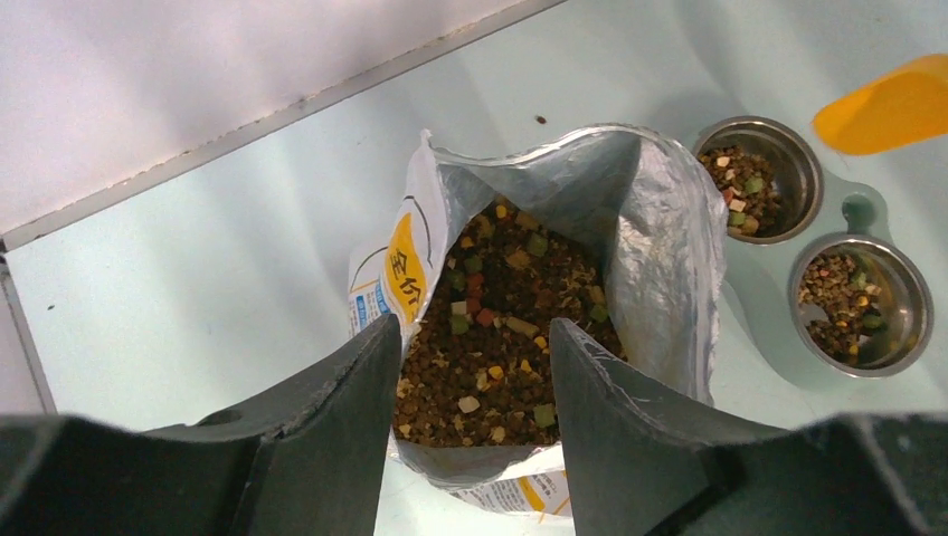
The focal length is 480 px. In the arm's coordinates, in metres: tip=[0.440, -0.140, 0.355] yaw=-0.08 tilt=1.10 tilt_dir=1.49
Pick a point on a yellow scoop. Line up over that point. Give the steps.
Yellow scoop: pixel (890, 114)
Spot straight below the gripper: (475, 353)
Offset right in the image ≈ 0.323 m
Offset up in the image ≈ 0.179 m
Image right, in the arm's axes = (cos(yaw), sin(yaw)) = (cos(-0.08), sin(-0.08)) = (0.997, -0.080)
Image up, in the arm's axes = (-sin(yaw), cos(yaw)) = (0.080, 0.997)
Move = offset right * image right + offset up * image up = 0.323 * (0.997, -0.080) + 0.179 * (0.080, 0.997) = (0.336, 0.153) m
Target = tip + move = (0.440, -0.140) + (0.336, 0.153) = (0.776, 0.013) m
Length of the move = sqrt(0.336^2 + 0.153^2) = 0.369 m
Lined up before the move (within 0.02 m)? 0.369 >= 0.02, so no
